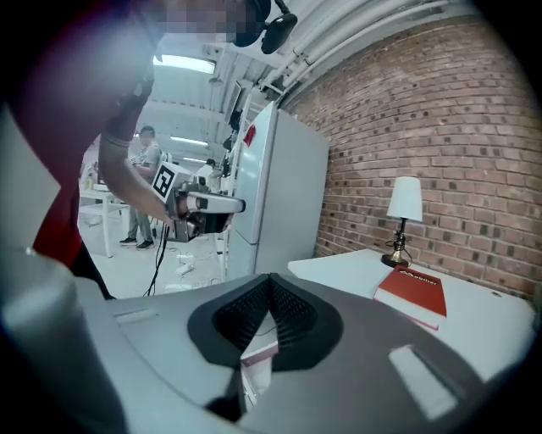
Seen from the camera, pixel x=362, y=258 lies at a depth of 477 mm.
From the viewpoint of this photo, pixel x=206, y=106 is 2167 mm away.
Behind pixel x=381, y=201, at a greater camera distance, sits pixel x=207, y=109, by 1694 mm.
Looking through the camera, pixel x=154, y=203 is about 213 mm away.
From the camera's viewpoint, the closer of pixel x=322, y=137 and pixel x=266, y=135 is pixel x=266, y=135.
